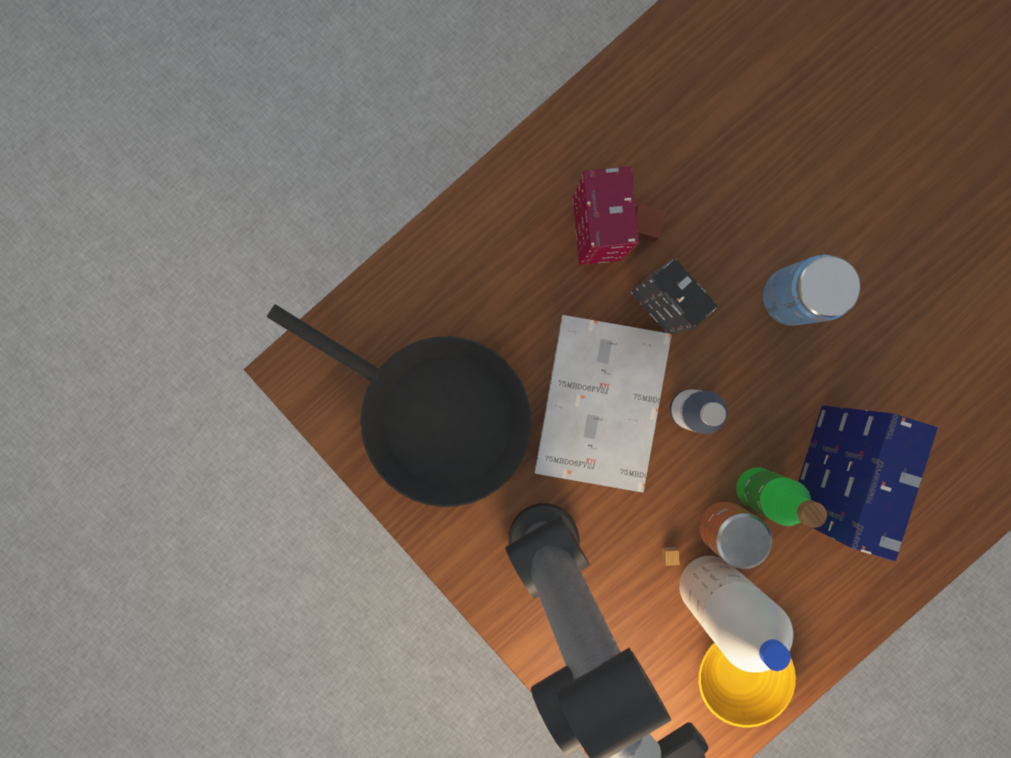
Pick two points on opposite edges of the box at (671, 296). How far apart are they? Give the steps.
Actual size ≈ 8.5 cm
Edge pixels: (651, 274), (697, 325)
Size in the image = √((697 − 651)² + (325 − 274)²) = 69 px
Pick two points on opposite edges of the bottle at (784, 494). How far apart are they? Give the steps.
Actual size ≈ 5.8 cm
Edge pixels: (771, 520), (792, 479)
Size in the image = √((792 − 771)² + (520 − 479)²) = 46 px
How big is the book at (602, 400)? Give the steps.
Actual size ≈ 23.0 cm
Edge pixels: (588, 482), (616, 324)
Size in the image = √((616 − 588)² + (482 − 324)²) = 160 px
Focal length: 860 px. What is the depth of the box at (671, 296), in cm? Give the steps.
Depth = focal length × actual size ÷ size in the image = 860 × 8.5 ÷ 69 = 105.9 cm
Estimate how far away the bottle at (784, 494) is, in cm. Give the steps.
Depth = focal length × actual size ÷ size in the image = 860 × 5.8 ÷ 46 = 108.4 cm
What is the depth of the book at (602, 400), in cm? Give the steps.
Depth = focal length × actual size ÷ size in the image = 860 × 23.0 ÷ 160 = 123.6 cm
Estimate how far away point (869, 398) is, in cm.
124.6
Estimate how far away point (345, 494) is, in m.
1.909
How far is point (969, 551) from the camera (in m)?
1.249
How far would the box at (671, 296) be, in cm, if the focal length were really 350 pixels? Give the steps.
Depth = focal length × actual size ÷ size in the image = 350 × 8.5 ÷ 69 = 43.1 cm
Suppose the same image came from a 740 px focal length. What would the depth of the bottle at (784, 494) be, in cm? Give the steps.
Depth = focal length × actual size ÷ size in the image = 740 × 5.8 ÷ 46 = 93.3 cm
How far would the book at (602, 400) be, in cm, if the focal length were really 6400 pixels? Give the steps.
Depth = focal length × actual size ÷ size in the image = 6400 × 23.0 ÷ 160 = 920.0 cm
